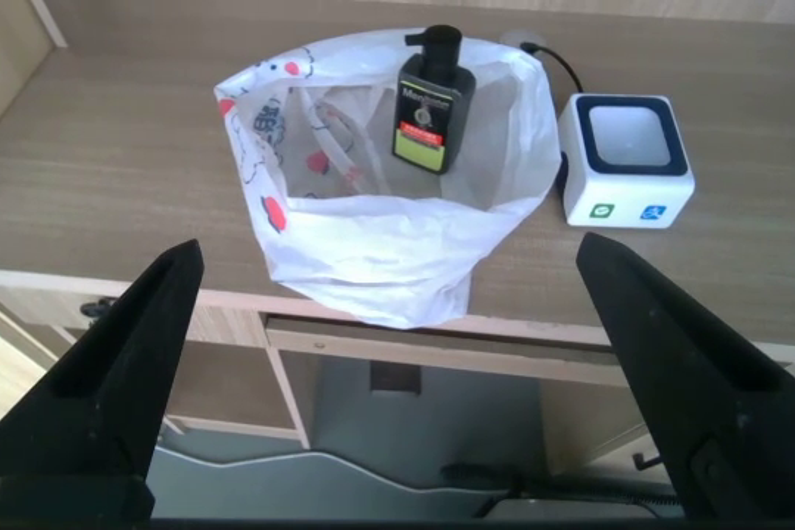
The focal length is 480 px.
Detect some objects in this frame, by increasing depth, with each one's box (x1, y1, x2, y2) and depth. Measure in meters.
1. white plastic bag: [215, 29, 561, 328], 0.319 m
2. black pump bottle: [392, 25, 476, 175], 0.401 m
3. white payment speaker box: [558, 94, 695, 228], 0.404 m

